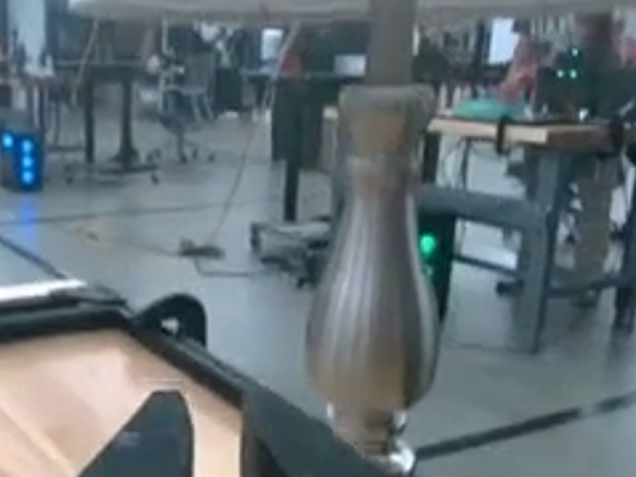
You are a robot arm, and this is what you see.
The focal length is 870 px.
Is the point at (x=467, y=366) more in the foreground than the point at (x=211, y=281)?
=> yep
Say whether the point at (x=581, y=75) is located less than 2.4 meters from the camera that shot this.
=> nope
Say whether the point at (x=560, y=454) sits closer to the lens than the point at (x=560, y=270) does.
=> yep
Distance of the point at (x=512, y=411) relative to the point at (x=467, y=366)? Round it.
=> 0.5 meters
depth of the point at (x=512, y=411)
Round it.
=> 3.5 meters
